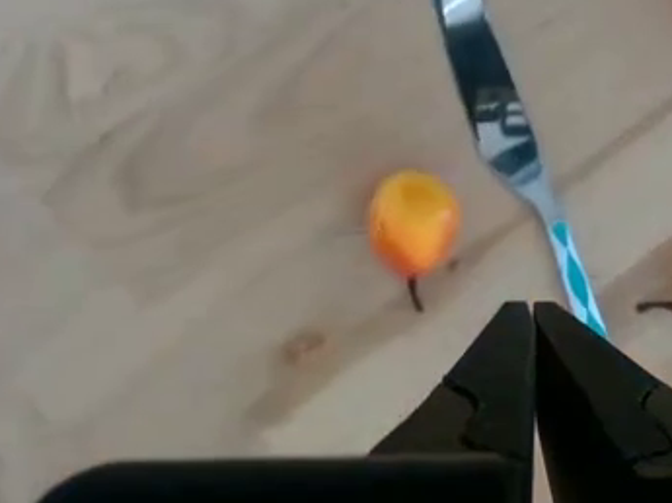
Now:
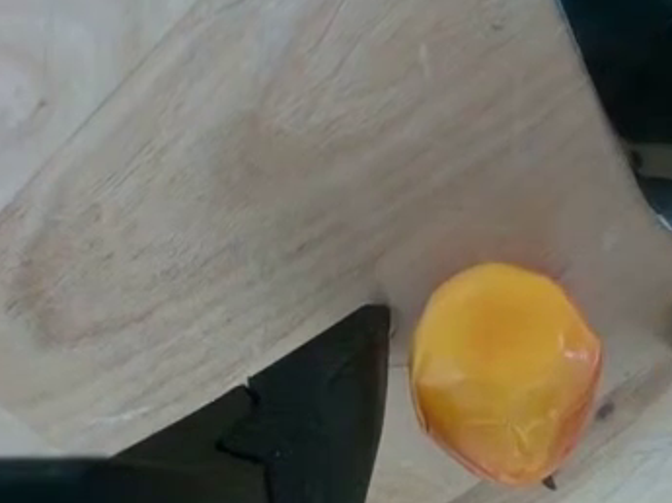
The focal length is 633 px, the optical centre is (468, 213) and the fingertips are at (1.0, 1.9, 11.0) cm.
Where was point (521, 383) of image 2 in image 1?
[422, 218]
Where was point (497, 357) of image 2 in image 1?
[412, 205]
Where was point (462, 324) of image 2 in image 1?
[397, 191]
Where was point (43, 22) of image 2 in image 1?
[182, 20]
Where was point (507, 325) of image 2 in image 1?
[417, 193]
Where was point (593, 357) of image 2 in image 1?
[452, 218]
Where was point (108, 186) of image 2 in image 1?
[196, 113]
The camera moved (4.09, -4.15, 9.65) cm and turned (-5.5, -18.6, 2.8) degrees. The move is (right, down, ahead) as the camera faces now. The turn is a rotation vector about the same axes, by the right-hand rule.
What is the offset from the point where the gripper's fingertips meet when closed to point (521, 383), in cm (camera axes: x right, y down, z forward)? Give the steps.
Match in image 1: (422, 218)
Lens distortion: small
Without the rotation = (422, 218) rotated by (5.5, 18.6, -2.8) degrees = (630, 153)
Parallax in y = 153 − 383 = -230 px
Pixels from centre = 153 − 213 = -60 px
Depth = (focal length × move down − pixels from centre × move ahead) / parallax = (633 × (-4.15) − (-60) × 9.65) / (-230) = (-2626.95 − (-579)) / (-230) = -2047.95 / (-230) = 8.9 cm
Right of the camera = (x − centre x) × depth / focal length = (521 − 468) × 8.9 / 633 = 0.7 cm
Down from the camera = (y − centre y) × depth / focal length = (383 − 213) × 8.9 / 633 = 2.4 cm
Offset = (right, down, depth) − fingertips = (0.7, 2.4, 8.9) − (1.0, 1.9, 11.0) = (-0.3, 0.5, -2.1) cm
Between the fingers? yes
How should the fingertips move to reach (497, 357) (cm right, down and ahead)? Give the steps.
Match in image 1: (412, 205)
Lens distortion: small
Without the rotation = (412, 205) rotated by (5.5, 18.6, -2.8) degrees = (619, 140)
Parallax in y = 140 − 357 = -217 px
Pixels from centre = 140 − 213 = -73 px
Depth = (focal length × move down − pixels from centre × move ahead) / parallax = (633 × (-4.15) − (-73) × 9.65) / (-217) = (-2626.95 − (-704.45)) / (-217) = -1922.5 / (-217) = 8.9 cm
Right of the camera = (x − centre x) × depth / focal length = (497 − 468) × 8.9 / 633 = 0.4 cm
Down from the camera = (y − centre y) × depth / focal length = (357 − 213) × 8.9 / 633 = 2.0 cm
Offset = (right, down, depth) − fingertips = (0.4, 2.0, 8.9) − (1.0, 1.9, 11.0) = (-0.6, 0.1, -2.1) cm
Between the fingers? yes
